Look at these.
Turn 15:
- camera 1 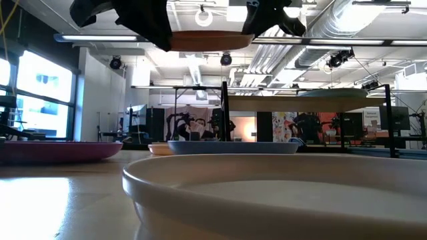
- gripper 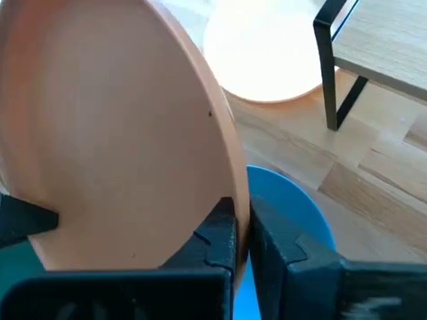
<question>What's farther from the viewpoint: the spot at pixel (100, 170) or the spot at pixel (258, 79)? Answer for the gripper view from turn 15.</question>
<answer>the spot at pixel (258, 79)</answer>
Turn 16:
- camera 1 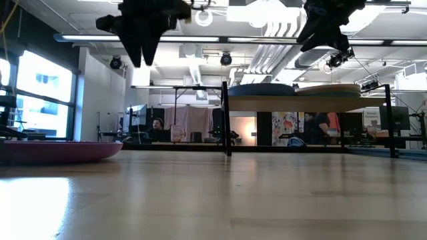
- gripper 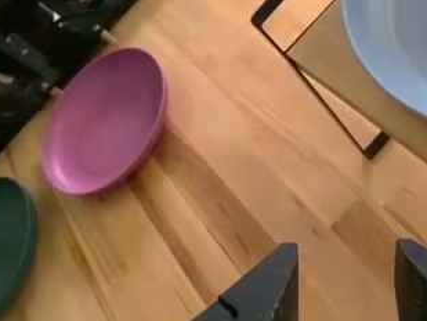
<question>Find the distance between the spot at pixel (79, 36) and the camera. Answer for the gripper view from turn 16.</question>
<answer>68.0 cm</answer>
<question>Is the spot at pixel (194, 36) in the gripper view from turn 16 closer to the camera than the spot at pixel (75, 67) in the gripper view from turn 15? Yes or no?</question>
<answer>no</answer>
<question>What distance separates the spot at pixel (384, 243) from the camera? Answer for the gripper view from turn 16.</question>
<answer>34.2 cm</answer>
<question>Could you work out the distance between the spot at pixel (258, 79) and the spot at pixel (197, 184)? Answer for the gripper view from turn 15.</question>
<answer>27.7 cm</answer>
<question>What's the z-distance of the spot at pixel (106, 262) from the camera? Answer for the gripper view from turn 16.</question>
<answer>51.6 cm</answer>
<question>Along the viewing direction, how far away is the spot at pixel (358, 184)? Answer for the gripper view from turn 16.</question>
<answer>37.5 cm</answer>
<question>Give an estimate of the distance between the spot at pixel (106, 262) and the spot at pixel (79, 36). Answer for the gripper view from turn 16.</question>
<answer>33.4 cm</answer>
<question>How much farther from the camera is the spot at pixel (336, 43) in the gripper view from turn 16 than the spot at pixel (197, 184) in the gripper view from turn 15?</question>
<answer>14.1 cm</answer>
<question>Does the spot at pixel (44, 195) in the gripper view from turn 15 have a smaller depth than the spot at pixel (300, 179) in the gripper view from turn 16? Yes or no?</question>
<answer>yes</answer>
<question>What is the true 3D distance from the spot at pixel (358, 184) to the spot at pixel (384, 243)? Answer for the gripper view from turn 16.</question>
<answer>5.8 cm</answer>
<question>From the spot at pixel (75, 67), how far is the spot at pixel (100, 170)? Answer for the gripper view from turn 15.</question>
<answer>5.6 cm</answer>
